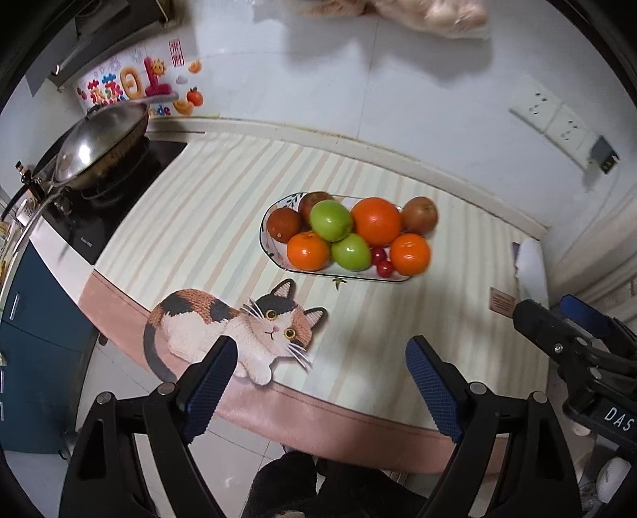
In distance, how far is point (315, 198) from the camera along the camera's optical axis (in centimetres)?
36.7

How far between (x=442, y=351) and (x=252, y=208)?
0.41m

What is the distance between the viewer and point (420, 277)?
389 millimetres

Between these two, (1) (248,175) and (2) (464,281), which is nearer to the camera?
(2) (464,281)

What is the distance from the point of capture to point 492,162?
37.9 cm

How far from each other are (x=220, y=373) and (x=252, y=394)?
0.25m

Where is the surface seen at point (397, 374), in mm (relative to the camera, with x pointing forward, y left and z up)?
(317, -112, -151)

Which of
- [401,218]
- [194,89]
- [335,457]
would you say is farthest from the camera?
[194,89]

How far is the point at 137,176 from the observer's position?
0.46 m

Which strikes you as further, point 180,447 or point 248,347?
point 248,347

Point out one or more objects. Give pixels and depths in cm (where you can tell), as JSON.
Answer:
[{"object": "wok", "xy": [99, 147]}, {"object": "white oval plate", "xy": [275, 254], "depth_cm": 36.9}]

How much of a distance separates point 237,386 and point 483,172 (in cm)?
61.2

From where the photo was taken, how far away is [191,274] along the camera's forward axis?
14.55 inches

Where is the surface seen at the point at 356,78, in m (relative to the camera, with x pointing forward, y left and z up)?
(0.347, -0.068, 0.357)

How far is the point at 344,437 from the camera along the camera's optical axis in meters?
0.27

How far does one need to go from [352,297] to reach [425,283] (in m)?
0.13

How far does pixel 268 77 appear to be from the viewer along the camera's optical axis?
0.39 meters

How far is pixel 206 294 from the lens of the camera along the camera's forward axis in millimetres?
356
